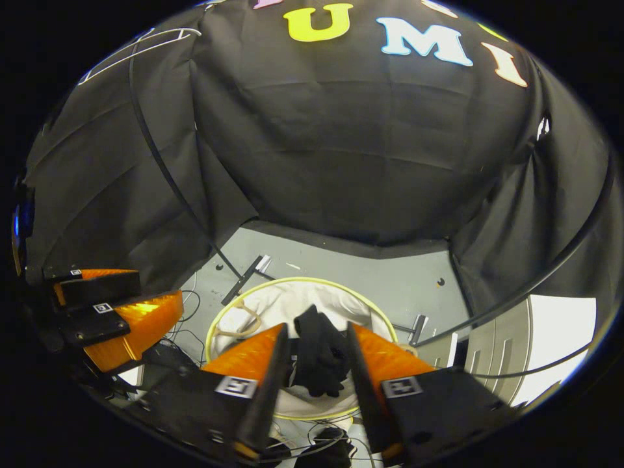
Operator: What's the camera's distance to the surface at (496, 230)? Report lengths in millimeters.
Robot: 625 mm
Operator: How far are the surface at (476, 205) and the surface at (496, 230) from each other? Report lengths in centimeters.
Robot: 15.8 cm
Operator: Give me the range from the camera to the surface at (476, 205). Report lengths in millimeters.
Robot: 706 mm
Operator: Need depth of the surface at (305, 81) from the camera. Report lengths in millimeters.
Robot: 509 mm
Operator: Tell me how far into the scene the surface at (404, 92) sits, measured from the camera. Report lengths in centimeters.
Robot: 45.3 cm
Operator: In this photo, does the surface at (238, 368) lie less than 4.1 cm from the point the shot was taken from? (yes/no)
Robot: no
